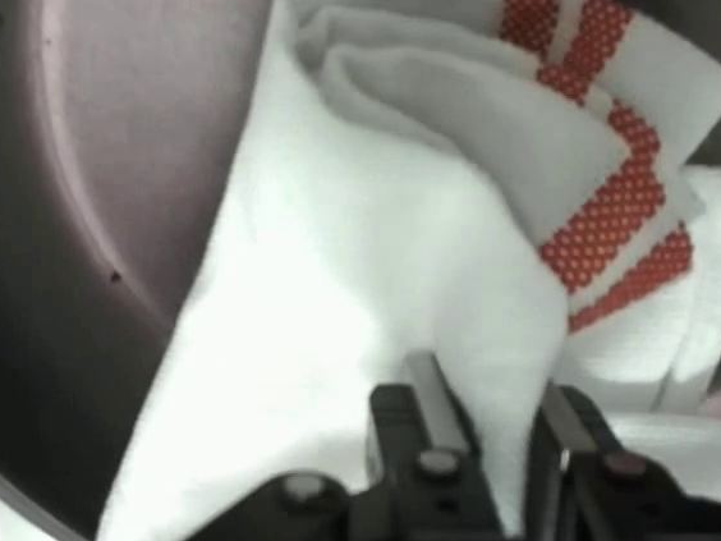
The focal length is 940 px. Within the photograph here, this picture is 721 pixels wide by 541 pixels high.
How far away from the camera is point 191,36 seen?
23.0 centimetres

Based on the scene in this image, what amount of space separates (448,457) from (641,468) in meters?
0.026

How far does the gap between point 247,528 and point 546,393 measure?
0.214 ft

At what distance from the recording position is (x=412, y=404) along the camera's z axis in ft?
0.499

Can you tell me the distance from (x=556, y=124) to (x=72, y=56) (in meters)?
0.131

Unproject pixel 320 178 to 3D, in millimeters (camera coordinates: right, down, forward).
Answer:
(-7, -15, 152)

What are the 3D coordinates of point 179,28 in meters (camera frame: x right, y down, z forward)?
(-0.044, -0.059, 0.229)

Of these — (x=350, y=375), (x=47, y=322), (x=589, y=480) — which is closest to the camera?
(x=589, y=480)

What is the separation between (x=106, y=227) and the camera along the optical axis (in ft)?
0.839

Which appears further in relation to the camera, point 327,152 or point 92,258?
point 92,258

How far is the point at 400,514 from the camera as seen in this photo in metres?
0.116

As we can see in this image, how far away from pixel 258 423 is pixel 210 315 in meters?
0.020

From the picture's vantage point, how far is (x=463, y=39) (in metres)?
0.157

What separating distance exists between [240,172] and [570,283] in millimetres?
58

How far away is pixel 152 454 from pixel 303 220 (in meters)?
0.048

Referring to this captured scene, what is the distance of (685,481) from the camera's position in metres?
0.154

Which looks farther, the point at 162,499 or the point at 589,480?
the point at 162,499

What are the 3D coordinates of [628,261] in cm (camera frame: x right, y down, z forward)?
(4.4, -0.1, 16.0)

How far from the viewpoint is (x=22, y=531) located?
1.100ft

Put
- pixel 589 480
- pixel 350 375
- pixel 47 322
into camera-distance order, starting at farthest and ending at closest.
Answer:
pixel 47 322
pixel 350 375
pixel 589 480

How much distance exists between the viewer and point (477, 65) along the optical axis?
155 millimetres

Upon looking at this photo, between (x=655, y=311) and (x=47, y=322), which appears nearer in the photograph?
(x=655, y=311)

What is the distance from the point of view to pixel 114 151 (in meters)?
0.245
